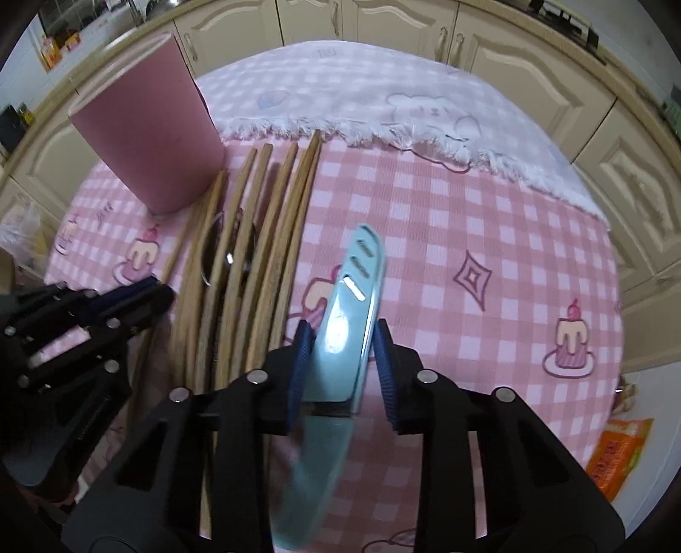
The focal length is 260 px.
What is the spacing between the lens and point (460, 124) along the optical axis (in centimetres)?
17.7

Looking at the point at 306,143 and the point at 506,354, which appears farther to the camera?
the point at 306,143

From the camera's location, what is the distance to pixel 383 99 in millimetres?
192

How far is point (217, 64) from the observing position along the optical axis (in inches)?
29.72

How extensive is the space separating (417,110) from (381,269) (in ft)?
0.465

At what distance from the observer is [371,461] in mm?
100

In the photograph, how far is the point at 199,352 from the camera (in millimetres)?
120

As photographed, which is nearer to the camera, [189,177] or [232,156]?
[189,177]

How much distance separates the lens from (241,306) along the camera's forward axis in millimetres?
128

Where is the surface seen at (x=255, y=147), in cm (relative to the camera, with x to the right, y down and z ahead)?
(-6.5, -8.4, 17.4)

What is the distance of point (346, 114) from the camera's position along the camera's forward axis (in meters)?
0.183

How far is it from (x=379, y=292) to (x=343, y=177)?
0.078m

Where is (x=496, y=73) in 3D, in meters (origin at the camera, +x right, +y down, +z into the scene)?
(0.359, -0.442, 0.418)

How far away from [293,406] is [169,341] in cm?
10.1

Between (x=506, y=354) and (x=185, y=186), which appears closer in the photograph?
(x=506, y=354)

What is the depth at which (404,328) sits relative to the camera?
0.126 metres

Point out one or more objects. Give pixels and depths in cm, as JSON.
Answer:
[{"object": "slick teal knife", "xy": [347, 314], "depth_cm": 12.5}]
